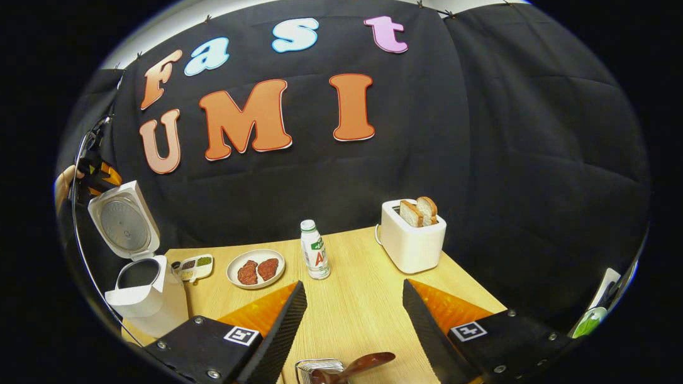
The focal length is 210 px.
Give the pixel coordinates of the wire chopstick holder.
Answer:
(307, 376)

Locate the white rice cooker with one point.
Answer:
(146, 300)

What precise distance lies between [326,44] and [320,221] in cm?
82.1

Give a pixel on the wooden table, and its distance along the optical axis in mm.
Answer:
[360, 317], 357 mm

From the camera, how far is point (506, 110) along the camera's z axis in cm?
52.1

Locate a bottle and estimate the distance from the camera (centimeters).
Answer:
[314,250], 47.5 centimeters

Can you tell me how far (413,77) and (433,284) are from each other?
0.83 m

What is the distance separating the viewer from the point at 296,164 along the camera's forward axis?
0.73 meters

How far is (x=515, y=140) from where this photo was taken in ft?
1.71

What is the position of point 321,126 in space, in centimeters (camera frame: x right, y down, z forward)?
(-7.6, -27.1, 69.3)

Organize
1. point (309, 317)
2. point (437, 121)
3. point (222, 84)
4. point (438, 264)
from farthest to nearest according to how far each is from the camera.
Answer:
point (437, 121) > point (222, 84) > point (438, 264) > point (309, 317)

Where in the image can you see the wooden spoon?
(355, 366)

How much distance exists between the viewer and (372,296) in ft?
1.36

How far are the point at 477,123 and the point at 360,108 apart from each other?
510 millimetres

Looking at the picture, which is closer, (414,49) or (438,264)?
(438,264)

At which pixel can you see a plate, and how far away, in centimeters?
[255,268], 55.3 centimeters

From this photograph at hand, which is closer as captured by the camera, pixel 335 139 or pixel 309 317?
pixel 309 317

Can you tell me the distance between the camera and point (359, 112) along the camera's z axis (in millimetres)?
694

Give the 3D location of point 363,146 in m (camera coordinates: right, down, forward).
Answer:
(0.083, -0.194, 0.741)

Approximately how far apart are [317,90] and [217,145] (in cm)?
44.1

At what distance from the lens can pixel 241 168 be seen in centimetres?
70.2

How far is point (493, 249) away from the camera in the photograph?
0.66 meters

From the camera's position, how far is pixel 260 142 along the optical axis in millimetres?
680
